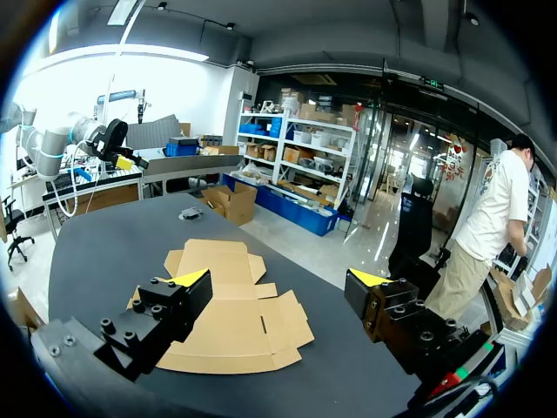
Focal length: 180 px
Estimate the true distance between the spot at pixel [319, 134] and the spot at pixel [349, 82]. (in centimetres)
Roughly 185.8 centimetres.
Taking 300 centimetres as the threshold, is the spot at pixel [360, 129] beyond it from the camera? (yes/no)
no
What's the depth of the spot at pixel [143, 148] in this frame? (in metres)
Roughly 2.176 metres.
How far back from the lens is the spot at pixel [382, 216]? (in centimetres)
Approximately 343.0 centimetres.
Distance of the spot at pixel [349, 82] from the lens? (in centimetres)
Roughly 295.8 centimetres from the viewpoint.
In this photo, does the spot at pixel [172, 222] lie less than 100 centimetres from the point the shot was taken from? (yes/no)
yes
